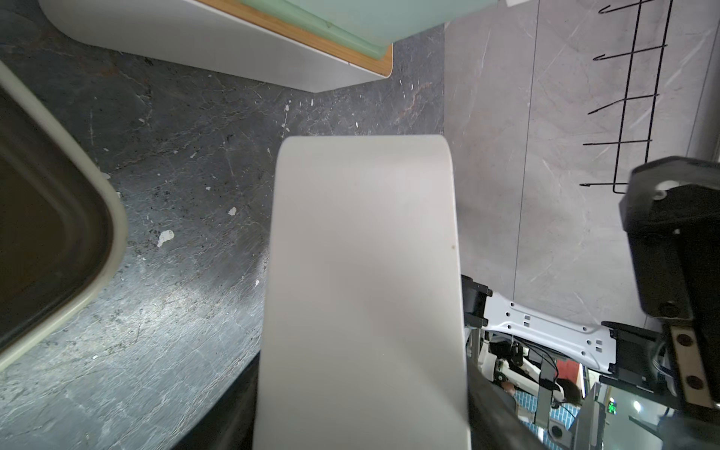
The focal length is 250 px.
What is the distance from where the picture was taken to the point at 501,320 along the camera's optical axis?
41.2cm

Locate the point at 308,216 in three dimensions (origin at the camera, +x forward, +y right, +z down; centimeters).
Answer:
(7.8, -1.6, 0.0)

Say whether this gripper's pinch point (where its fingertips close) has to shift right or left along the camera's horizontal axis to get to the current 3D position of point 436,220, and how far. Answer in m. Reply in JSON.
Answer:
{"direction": "right", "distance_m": 0.023}

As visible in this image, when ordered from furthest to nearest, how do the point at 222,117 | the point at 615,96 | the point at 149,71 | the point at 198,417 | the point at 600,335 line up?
the point at 615,96, the point at 600,335, the point at 222,117, the point at 149,71, the point at 198,417

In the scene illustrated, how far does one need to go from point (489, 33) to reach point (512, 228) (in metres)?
0.453

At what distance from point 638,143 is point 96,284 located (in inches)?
30.68

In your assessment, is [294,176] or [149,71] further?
[149,71]

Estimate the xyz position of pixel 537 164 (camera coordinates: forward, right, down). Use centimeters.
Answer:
(60.3, 42.7, -11.5)

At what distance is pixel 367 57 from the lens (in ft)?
0.681

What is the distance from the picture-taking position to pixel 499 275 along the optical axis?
721mm

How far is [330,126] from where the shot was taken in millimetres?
312

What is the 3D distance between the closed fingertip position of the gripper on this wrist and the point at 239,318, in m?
0.188

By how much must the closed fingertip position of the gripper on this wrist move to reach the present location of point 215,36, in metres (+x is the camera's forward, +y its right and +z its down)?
(0.047, -0.081, -0.146)

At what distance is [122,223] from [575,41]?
2.479 feet

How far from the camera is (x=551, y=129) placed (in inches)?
22.48

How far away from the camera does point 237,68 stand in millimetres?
195

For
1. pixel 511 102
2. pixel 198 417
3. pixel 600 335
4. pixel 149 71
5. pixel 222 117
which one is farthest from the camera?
pixel 511 102

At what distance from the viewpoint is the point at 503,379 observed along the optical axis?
1.116 m

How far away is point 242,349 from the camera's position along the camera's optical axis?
0.799ft

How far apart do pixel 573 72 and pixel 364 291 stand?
0.701 meters

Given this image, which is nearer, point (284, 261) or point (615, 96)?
point (284, 261)

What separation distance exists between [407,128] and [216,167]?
1.190 ft

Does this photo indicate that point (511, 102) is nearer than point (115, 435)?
No

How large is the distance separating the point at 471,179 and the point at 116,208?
2.396ft

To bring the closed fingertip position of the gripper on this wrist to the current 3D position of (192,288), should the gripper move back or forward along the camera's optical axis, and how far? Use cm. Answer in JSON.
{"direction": "forward", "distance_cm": 10.8}

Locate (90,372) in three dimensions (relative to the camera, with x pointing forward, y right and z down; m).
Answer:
(0.160, -0.171, 0.094)

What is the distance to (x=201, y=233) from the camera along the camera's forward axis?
20.5cm
